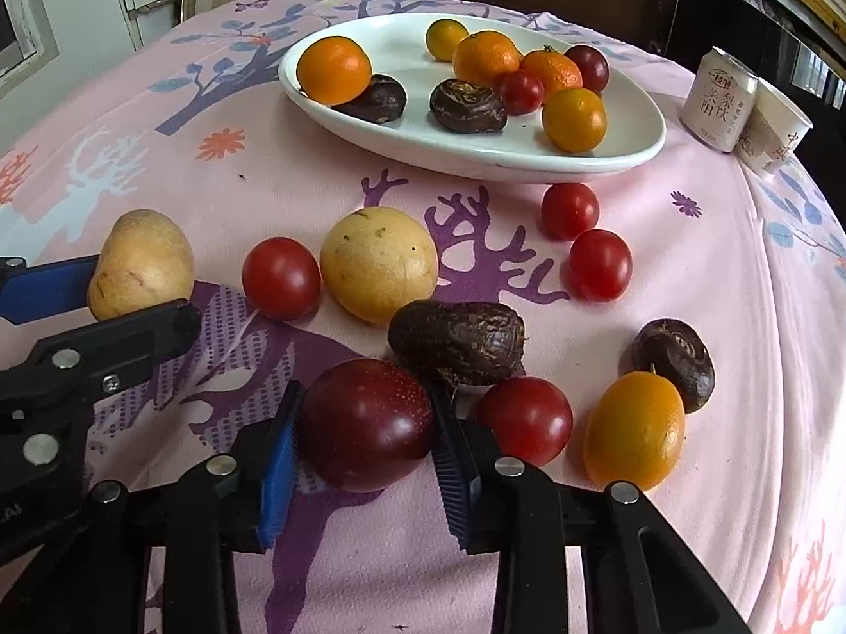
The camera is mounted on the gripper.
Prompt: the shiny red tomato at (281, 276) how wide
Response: 0.03m

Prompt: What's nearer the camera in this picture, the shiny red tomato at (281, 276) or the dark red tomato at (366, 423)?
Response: The dark red tomato

